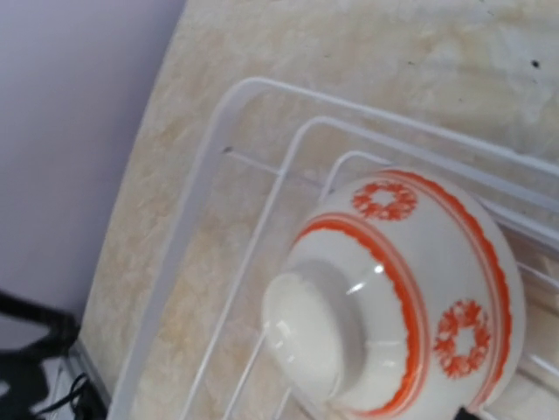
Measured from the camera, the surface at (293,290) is 159 millimetres away.
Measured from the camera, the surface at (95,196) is 576 millimetres away.
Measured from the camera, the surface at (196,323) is 368 millimetres away.
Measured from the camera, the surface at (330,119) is 296 millimetres away.
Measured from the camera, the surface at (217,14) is 459 millimetres away.
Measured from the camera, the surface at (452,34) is 240 millimetres away.
